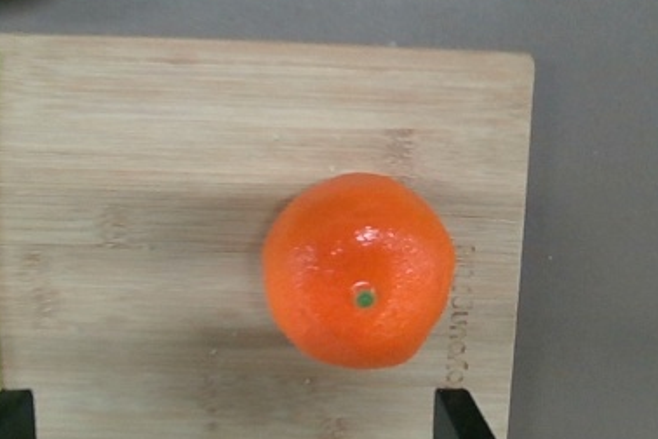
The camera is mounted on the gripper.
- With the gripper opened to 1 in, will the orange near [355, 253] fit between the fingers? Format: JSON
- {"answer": false}
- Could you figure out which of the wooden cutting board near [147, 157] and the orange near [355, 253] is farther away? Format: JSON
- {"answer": "wooden cutting board"}
